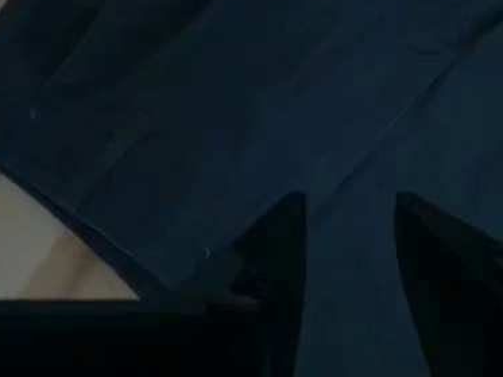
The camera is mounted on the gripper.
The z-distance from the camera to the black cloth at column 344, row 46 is 11.0 inches.
